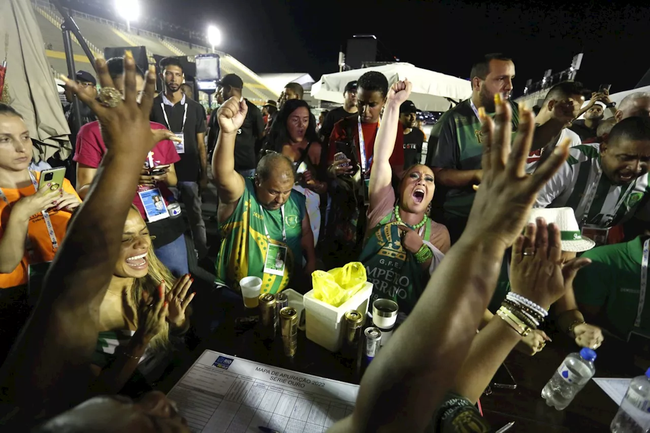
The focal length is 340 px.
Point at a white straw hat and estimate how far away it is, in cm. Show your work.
Pixel: (564, 227)
Edge pixels: (538, 207), (590, 249)
Span in pixels = √((590 − 538)² + (249 − 207)²) = 67 px
Actual span ≈ 26.7 cm
Distance = focal length × actual span / span in pixels = 340 × 26.7 / 67 = 135.5 cm
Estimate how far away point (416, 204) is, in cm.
146.2
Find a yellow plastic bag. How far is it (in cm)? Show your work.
Pixel: (338, 282)
Edge pixels: (314, 293), (365, 273)
Span in pixels = √((365 − 314)² + (293 − 273)²) = 55 px
Actual span ≈ 19.6 cm
Distance = focal length × actual span / span in pixels = 340 × 19.6 / 55 = 121.2 cm
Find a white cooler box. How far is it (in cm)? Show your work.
Pixel: (332, 317)
Edge pixels: (306, 335), (371, 289)
Span in pixels = √((371 − 306)² + (335 − 289)²) = 80 px
Actual span ≈ 27.9 cm
Distance = focal length × actual span / span in pixels = 340 × 27.9 / 80 = 118.6 cm
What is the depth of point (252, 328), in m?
1.296
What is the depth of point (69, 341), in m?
0.810
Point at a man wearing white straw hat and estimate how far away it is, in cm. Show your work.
Pixel: (567, 301)
Edge pixels: (543, 346), (554, 207)
Span in pixels = √((554 − 543)² + (346 − 207)²) = 139 px
Actual span ≈ 55.1 cm
Distance = focal length × actual span / span in pixels = 340 × 55.1 / 139 = 134.8 cm
